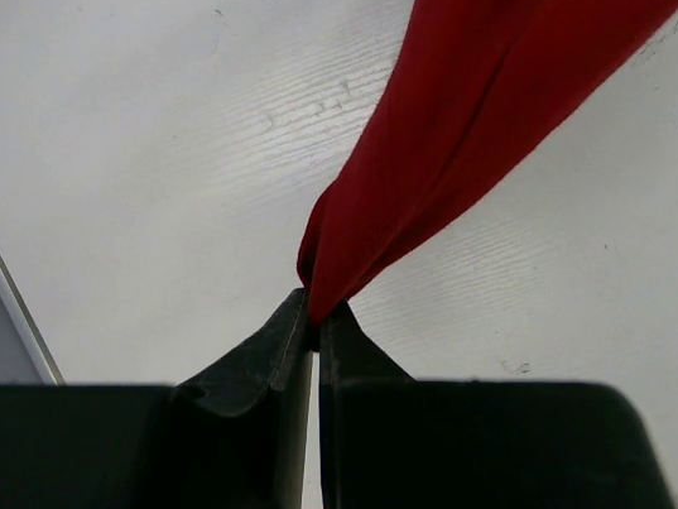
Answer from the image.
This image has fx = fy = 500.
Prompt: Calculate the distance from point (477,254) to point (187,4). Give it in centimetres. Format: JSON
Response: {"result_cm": 21.5}

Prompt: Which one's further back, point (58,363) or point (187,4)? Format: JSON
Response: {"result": "point (58,363)"}

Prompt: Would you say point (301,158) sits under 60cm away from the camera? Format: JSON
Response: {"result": true}

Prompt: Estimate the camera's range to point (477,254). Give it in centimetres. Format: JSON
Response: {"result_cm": 28.3}

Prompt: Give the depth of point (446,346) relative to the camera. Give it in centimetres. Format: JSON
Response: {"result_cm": 29.8}

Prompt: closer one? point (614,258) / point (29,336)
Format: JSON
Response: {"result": "point (614,258)"}

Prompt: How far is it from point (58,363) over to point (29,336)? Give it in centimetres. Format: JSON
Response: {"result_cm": 3.0}

